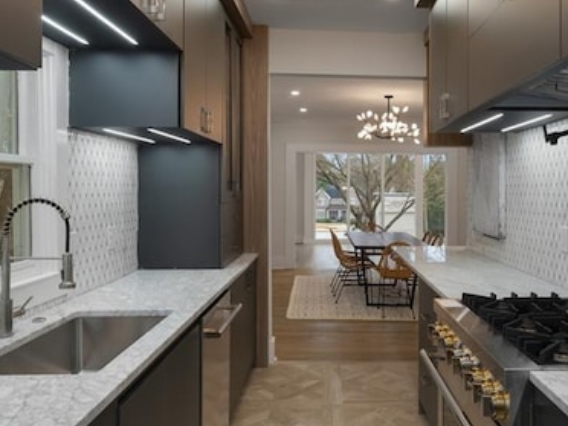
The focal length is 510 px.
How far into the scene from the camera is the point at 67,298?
2.34 metres

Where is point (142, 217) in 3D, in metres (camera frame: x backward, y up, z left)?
(-3.21, -0.02, 0.84)

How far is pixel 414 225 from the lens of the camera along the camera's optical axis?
11700 millimetres

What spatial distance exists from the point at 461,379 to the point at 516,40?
1205mm

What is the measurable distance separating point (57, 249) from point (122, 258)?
25.7 inches

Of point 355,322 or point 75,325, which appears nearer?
point 75,325

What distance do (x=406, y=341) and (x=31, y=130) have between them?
3723 mm

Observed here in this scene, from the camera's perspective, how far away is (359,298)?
22.2 ft

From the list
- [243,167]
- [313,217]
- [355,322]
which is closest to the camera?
[243,167]

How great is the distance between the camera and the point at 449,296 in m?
2.29

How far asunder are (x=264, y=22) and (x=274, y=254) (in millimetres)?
6302

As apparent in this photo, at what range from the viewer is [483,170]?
144 inches

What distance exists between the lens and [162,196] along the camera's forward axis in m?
3.22

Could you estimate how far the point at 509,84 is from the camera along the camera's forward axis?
5.73 ft

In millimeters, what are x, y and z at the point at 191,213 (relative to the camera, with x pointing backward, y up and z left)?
(-3194, 4, 550)

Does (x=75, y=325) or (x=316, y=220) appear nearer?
(x=75, y=325)

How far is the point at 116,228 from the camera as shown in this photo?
9.49ft

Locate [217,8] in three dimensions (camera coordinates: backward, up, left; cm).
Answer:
(-309, 123, 39)

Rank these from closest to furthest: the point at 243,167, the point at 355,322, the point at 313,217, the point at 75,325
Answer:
the point at 75,325, the point at 243,167, the point at 355,322, the point at 313,217

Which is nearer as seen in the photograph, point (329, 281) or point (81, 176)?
point (81, 176)

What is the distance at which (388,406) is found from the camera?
336 cm

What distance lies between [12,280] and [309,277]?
6.57 meters

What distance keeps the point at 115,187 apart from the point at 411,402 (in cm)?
232
